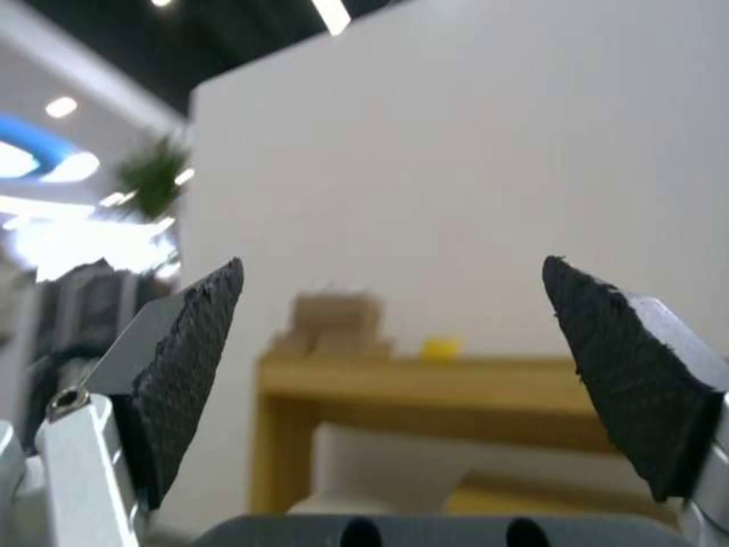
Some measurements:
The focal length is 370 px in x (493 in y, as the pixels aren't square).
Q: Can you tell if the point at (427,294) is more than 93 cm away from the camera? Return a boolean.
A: True
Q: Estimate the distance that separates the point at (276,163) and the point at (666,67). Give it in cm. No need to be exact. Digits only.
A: 171
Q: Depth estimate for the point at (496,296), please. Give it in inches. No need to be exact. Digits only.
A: 57
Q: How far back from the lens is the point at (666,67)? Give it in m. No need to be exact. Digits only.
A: 1.29
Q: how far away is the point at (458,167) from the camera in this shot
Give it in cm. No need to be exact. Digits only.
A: 158
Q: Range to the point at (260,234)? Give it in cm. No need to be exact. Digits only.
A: 205
